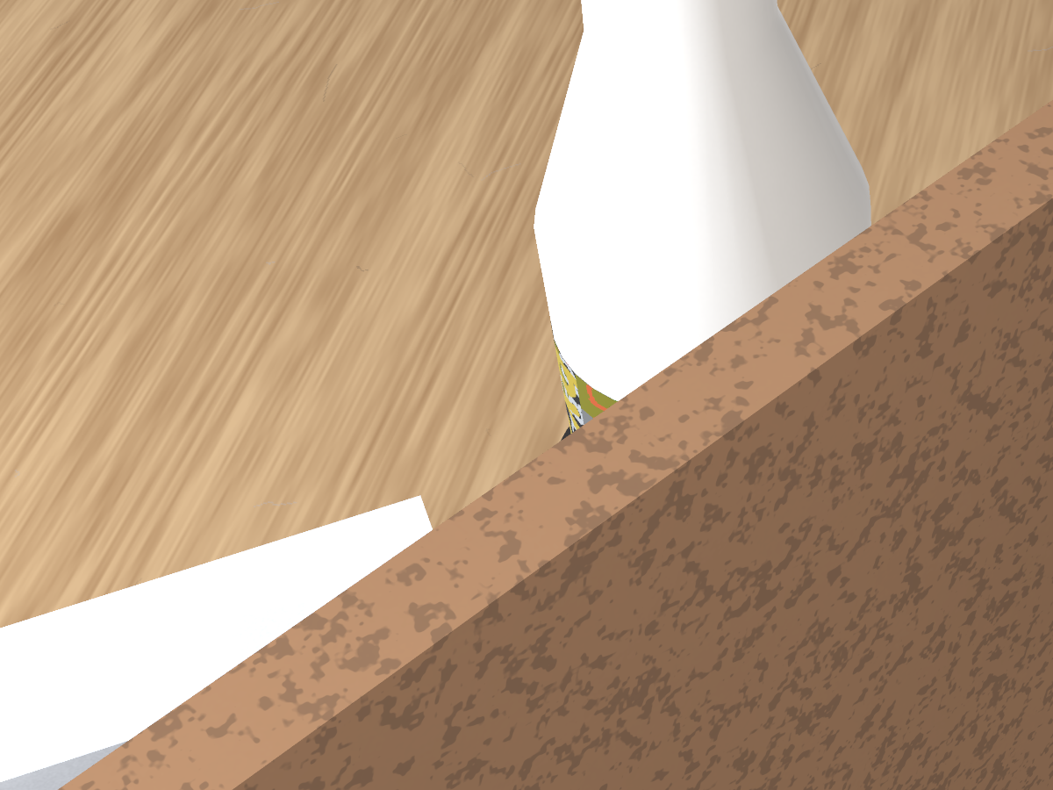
What's the 3D distance point (837,70) to point (386,458)?
1: 37.0 centimeters
2: 68.7 centimeters
3: 19.9 centimeters
4: 127.5 centimeters
Answer: 3
What is the Euclidean distance between point (319,538) and point (762,215)?
1: 10.1 centimeters
2: 16.7 centimeters
Answer: 2
Is point (319,538) nearer than 20 centimeters to the camera or not?
1: No
2: Yes
Answer: 1
Please tell me the depth of point (764,192) as seen from the camera.
1: 64.2 centimeters
2: 45.4 centimeters
3: 91.0 centimeters
4: 32.0 centimeters
Answer: 4
how far away is point (386,458) from the camera in this shot
1: 51.1 centimeters
2: 32.7 centimeters
Answer: 1
So how far is point (488,536) from point (1024,771)?
1: 13.2 centimeters
2: 8.4 centimeters
Answer: 1
Compute the depth of point (1024,771) in camera coordinates.
1: 6.3 centimeters
2: 3.0 centimeters
3: 28.8 centimeters
4: 13.5 centimeters
Answer: 3
